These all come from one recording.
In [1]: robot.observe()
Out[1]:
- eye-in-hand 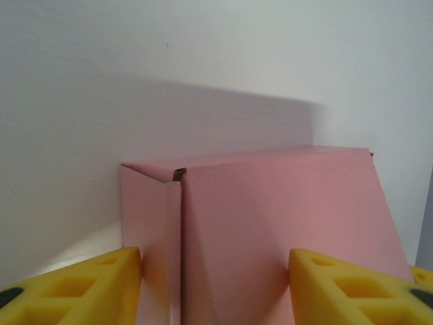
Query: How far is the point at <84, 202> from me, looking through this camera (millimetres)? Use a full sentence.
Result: The distance from the camera to the point at <84, 202> comes out to 100 millimeters.
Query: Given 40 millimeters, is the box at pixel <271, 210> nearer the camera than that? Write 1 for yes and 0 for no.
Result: 0
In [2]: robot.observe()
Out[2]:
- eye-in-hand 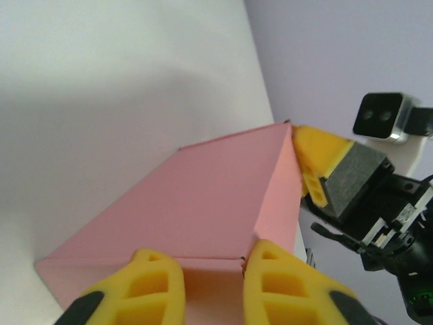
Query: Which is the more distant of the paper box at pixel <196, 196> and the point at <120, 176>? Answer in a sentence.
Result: Comparing the paper box at pixel <196, 196> with the point at <120, 176>, the object at greater depth is the point at <120, 176>.
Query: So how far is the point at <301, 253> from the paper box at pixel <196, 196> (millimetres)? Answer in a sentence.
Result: The point at <301, 253> and the paper box at pixel <196, 196> are 562 millimeters apart.
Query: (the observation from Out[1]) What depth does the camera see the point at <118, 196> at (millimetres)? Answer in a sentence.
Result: Relative to the camera, the point at <118, 196> sits at a depth of 109 millimeters.
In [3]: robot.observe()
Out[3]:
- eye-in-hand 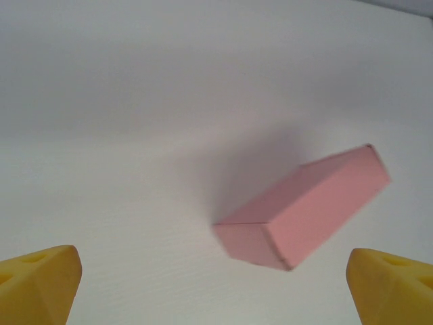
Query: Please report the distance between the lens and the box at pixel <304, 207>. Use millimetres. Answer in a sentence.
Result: The estimated depth of the box at pixel <304, 207> from the camera is 223 millimeters.
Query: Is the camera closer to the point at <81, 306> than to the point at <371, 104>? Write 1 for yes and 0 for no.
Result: 1
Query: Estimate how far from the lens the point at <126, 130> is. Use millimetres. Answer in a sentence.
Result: In camera coordinates, the point at <126, 130> has a depth of 283 millimeters.
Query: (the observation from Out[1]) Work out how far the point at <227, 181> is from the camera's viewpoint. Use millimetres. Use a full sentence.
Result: The distance from the camera to the point at <227, 181> comes out to 86 millimeters.
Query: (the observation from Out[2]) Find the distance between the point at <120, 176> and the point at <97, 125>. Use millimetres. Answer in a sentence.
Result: In the real scene, the point at <120, 176> and the point at <97, 125> are separated by 36 millimeters, point to point.
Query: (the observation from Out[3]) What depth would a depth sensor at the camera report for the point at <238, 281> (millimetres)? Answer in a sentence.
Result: The range from the camera to the point at <238, 281> is 288 millimeters.
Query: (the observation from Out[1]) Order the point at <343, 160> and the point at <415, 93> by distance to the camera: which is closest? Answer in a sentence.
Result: Of the point at <343, 160> and the point at <415, 93>, nearest the camera position is the point at <343, 160>.
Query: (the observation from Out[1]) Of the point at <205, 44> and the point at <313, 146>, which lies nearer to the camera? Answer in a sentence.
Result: Between the point at <205, 44> and the point at <313, 146>, the lens is nearest to the point at <205, 44>.
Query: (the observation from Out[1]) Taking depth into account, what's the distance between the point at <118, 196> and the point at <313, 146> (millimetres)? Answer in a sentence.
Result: A string stretched from the point at <118, 196> to the point at <313, 146> would measure 145 millimeters.
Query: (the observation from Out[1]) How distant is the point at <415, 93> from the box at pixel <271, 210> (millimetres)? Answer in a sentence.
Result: The segment joining the box at pixel <271, 210> and the point at <415, 93> has a length of 423 millimeters.
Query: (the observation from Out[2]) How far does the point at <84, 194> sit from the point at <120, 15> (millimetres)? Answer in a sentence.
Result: The estimated distance from the point at <84, 194> to the point at <120, 15> is 149 millimeters.
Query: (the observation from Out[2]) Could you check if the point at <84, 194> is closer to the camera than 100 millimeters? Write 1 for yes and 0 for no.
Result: 0
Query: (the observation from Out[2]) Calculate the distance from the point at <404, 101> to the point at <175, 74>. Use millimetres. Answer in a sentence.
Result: The distance separating the point at <404, 101> and the point at <175, 74> is roughly 208 millimeters.
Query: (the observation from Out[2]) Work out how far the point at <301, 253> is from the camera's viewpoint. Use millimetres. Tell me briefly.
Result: The point at <301, 253> is at a depth of 611 millimeters.
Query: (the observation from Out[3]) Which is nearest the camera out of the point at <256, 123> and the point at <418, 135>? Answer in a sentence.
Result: Comparing the point at <256, 123> with the point at <418, 135>, the nearer to the camera is the point at <256, 123>.
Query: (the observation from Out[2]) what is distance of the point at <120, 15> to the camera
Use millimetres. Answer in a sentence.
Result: Seen from the camera, the point at <120, 15> lies at a depth of 211 millimeters.
